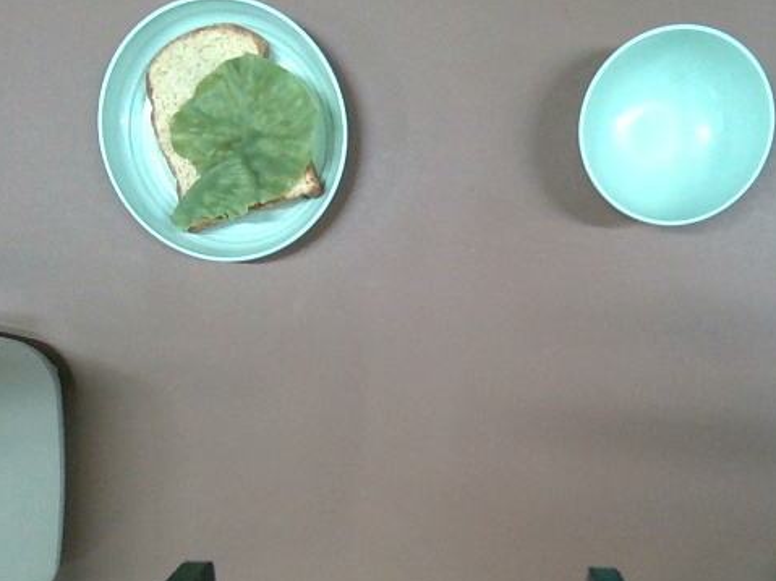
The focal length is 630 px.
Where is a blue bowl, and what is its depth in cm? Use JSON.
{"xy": [679, 106], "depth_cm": 47.7}
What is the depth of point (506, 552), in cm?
56.9
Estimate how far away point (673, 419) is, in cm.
53.7
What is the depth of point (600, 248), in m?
0.51
